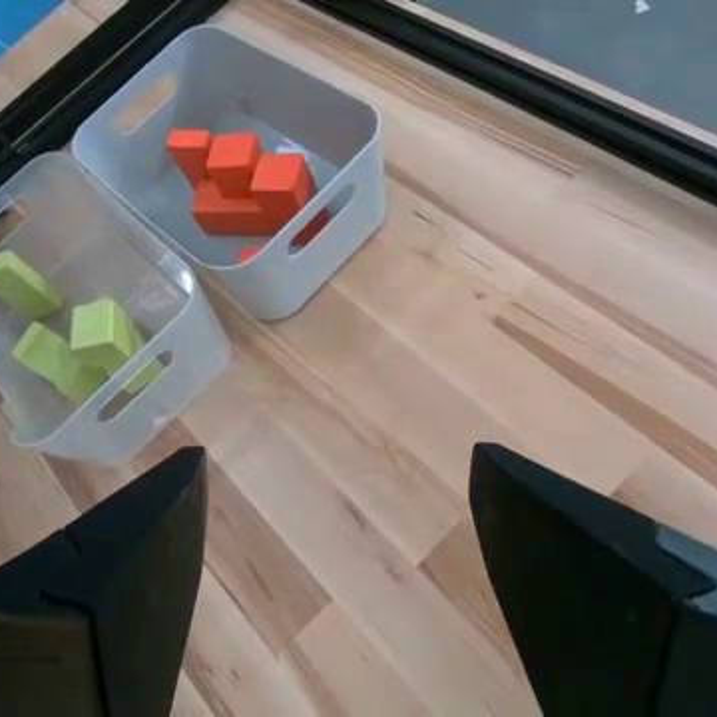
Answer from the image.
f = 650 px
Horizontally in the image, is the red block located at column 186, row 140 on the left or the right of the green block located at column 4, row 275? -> right
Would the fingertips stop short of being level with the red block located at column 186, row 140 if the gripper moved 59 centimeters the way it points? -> no
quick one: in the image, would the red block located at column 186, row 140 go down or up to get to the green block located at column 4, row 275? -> down
